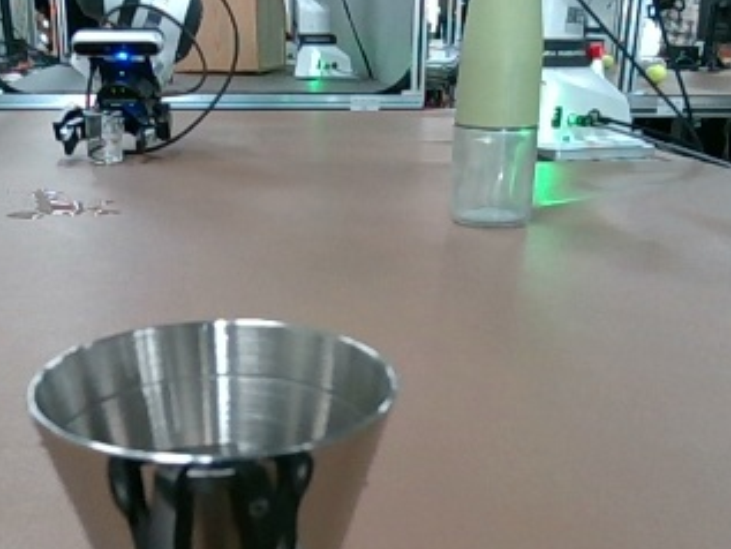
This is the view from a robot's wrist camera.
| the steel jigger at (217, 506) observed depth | 9.3 cm |
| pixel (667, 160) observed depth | 123.3 cm |
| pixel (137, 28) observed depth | 128.7 cm |
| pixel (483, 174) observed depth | 77.7 cm |
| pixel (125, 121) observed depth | 118.7 cm |
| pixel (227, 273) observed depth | 61.3 cm |
